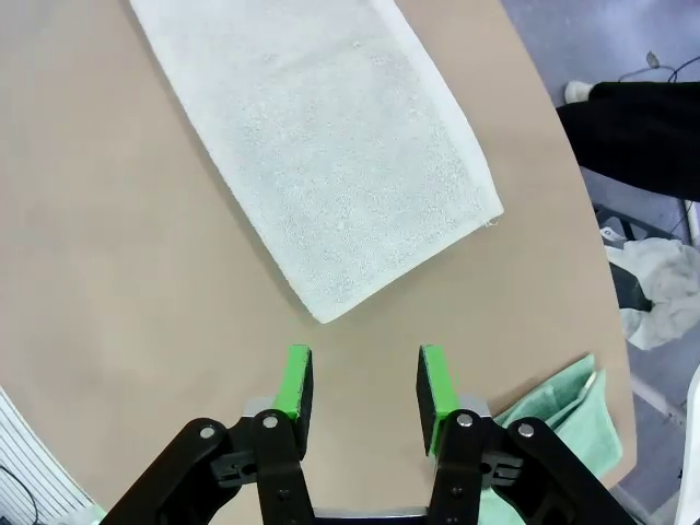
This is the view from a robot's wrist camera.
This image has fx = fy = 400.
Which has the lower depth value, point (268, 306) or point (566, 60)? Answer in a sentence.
Between point (268, 306) and point (566, 60), the one that comes first in depth is point (268, 306).

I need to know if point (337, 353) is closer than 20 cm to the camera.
No

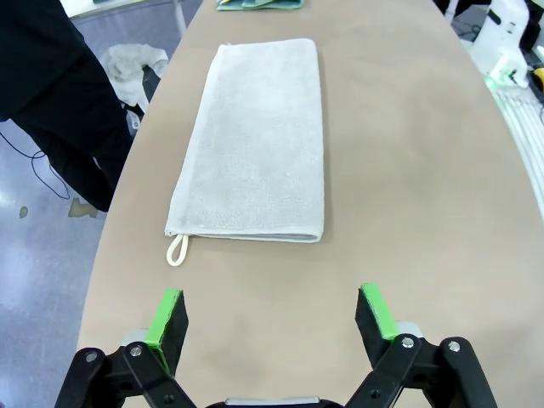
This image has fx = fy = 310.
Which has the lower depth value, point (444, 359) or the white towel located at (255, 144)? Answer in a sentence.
Between point (444, 359) and the white towel located at (255, 144), the one that comes first in depth is point (444, 359).

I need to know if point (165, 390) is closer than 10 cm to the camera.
Yes

